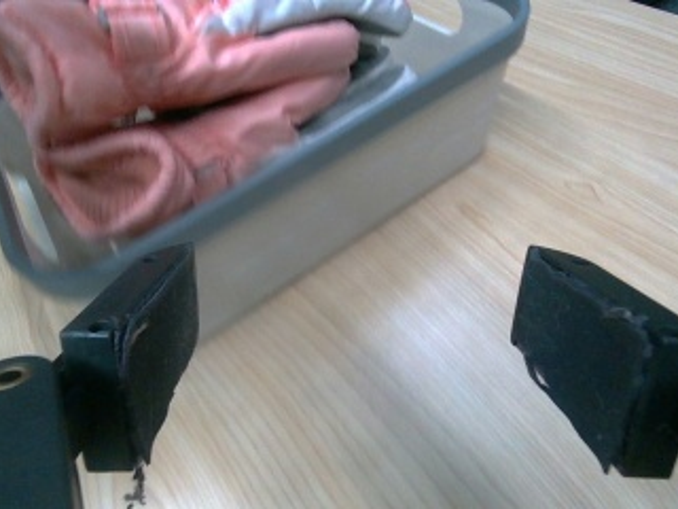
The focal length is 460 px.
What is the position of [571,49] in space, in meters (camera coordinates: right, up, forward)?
(0.170, 0.151, 0.348)

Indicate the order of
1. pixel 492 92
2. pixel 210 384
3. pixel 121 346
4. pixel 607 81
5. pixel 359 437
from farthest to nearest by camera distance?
pixel 607 81 > pixel 492 92 > pixel 210 384 > pixel 359 437 > pixel 121 346

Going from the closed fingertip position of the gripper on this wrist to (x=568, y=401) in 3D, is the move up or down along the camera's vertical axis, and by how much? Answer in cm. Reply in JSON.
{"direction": "down", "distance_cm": 2.0}

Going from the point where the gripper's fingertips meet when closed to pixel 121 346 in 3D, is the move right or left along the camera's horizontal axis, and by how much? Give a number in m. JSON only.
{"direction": "left", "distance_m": 0.033}

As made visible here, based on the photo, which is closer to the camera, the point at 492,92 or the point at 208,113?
the point at 208,113

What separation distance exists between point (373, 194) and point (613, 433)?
178 millimetres

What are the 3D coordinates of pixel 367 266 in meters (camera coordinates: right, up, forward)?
(0.015, -0.006, 0.255)

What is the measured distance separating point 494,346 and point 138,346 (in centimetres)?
18.6

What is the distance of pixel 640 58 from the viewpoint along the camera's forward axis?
1.094 ft

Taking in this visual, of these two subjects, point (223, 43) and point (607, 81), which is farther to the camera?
point (607, 81)

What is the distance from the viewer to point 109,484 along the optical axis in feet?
0.66

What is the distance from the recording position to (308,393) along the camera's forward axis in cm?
21.6

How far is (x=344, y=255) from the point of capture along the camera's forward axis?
260mm

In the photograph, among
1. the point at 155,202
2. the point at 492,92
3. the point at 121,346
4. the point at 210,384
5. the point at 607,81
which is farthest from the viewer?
the point at 607,81

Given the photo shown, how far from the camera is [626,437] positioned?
7.1 centimetres

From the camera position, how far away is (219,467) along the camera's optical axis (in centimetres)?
20.0

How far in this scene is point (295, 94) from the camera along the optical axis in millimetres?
210

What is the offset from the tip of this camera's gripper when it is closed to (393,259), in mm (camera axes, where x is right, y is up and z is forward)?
(27, 3, 143)

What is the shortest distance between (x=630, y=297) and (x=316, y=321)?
0.571 feet

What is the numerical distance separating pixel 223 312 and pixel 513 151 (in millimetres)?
202

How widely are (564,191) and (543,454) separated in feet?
0.49

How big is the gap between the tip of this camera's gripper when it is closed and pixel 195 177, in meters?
0.10

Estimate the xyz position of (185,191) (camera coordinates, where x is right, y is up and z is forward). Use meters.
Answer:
(-0.063, 0.026, 0.185)

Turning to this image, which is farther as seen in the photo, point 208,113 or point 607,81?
point 607,81

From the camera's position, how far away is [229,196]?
17.3cm

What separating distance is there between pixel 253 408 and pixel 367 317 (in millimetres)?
71

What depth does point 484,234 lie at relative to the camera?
10.20 inches
